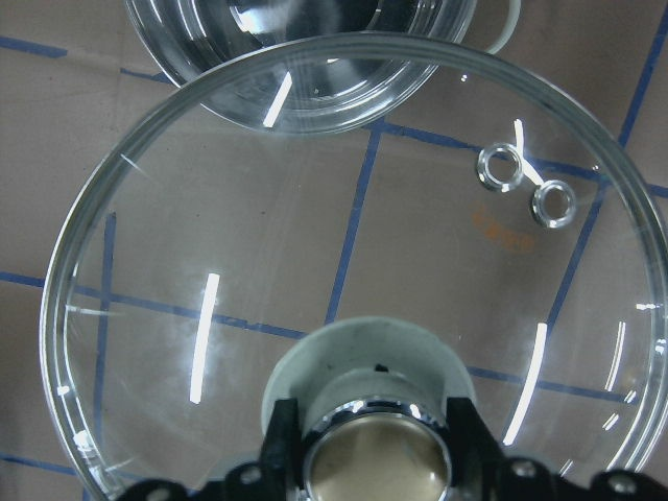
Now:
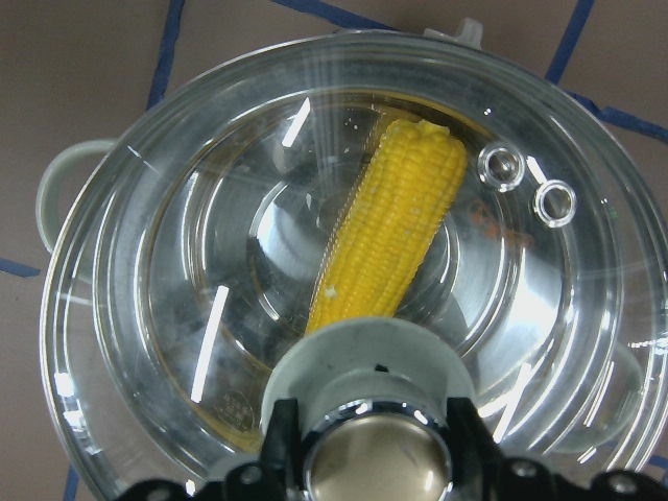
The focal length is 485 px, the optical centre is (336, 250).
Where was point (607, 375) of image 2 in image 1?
out of view
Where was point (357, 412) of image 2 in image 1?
moved
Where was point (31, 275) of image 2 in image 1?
[61, 55]
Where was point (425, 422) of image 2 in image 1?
moved
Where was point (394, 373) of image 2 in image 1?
moved
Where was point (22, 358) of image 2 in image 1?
[58, 133]
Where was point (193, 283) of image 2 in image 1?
out of view
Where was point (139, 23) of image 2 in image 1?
out of view
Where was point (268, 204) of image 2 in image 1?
out of view
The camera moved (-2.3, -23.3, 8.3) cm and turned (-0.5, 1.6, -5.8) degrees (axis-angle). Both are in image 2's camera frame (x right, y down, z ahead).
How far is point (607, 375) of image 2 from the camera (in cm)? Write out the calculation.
In image 1: out of view, so can't triangulate
Depth by eye ≈ 21.7 cm
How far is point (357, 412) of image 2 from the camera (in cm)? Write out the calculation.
In image 1: it moved, so can't triangulate
Depth by eye ≈ 12.8 cm
